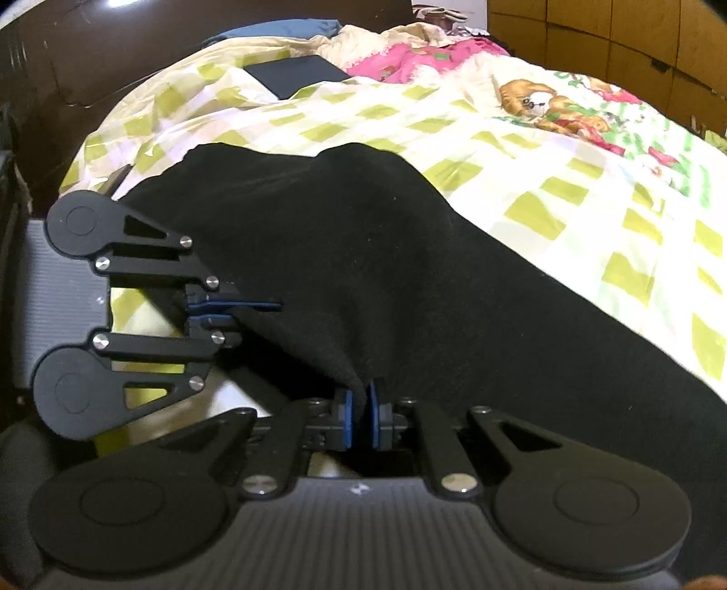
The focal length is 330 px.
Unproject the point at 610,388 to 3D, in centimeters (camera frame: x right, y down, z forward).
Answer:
(15.1, 5.3, 15.5)

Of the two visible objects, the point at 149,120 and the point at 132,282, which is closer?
the point at 132,282

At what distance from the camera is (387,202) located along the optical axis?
0.772ft

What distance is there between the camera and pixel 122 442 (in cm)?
17.2

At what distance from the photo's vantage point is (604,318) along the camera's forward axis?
18.3cm

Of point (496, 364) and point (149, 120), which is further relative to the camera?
point (149, 120)

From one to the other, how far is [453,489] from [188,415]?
0.186m

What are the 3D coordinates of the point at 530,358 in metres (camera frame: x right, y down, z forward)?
(0.099, 0.034, 0.176)

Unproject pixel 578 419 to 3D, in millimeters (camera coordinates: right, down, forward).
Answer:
(123, 66, 151)

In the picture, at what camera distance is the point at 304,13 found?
0.802 m

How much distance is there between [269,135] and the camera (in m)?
0.458

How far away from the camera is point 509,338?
18.4 centimetres

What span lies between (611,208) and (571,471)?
376 millimetres

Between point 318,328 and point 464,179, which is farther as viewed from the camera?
point 464,179

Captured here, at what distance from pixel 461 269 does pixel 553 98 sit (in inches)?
23.66

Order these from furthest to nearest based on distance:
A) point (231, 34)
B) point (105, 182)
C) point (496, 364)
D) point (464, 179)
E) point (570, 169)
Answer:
point (231, 34)
point (105, 182)
point (570, 169)
point (464, 179)
point (496, 364)

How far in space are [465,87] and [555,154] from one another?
1.214 ft

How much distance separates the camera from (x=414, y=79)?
0.600 m

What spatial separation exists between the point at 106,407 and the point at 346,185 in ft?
0.735

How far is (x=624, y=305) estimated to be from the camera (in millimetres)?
210

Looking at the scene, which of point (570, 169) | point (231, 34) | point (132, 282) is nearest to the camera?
point (132, 282)

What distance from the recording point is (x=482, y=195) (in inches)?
11.98

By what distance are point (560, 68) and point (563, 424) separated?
7.386 feet
